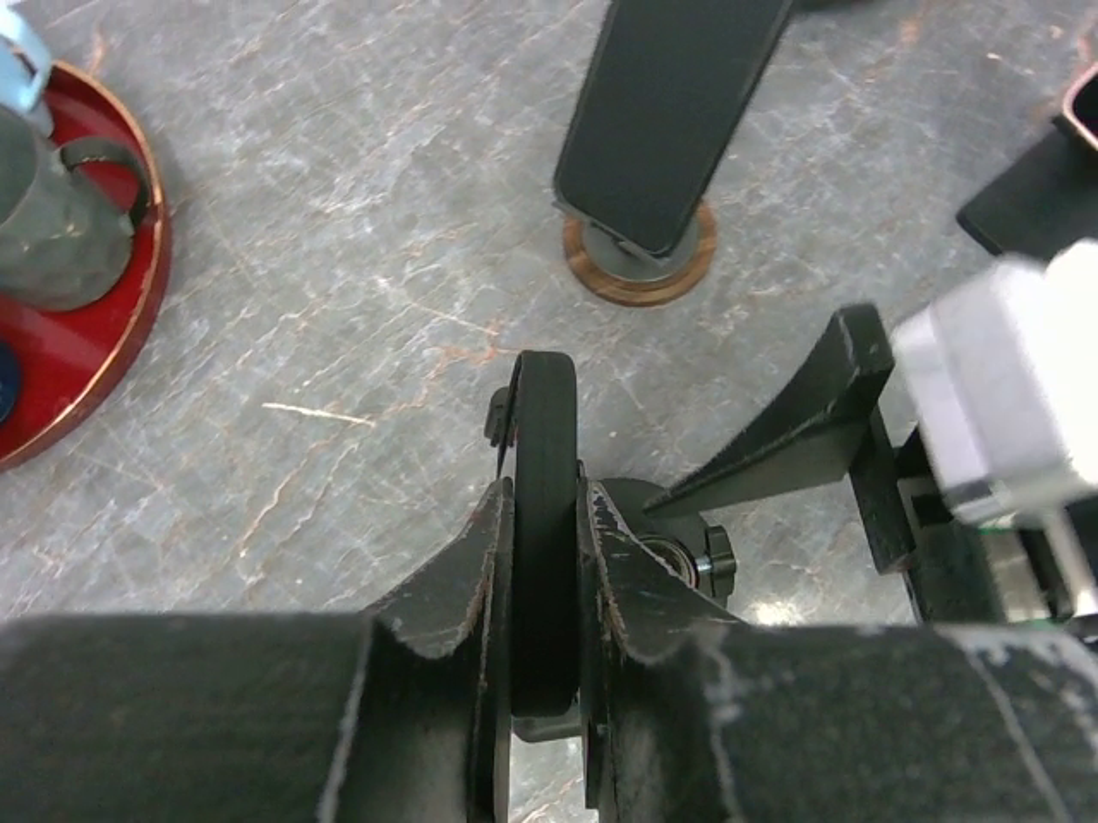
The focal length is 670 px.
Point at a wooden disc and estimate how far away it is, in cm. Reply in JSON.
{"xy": [627, 292], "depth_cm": 39.7}
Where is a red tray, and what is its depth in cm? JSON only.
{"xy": [74, 355], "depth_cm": 40.3}
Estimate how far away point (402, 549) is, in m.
0.372
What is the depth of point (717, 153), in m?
0.305
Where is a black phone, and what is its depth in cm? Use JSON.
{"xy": [676, 64], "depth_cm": 29.3}
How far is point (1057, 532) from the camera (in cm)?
14.7
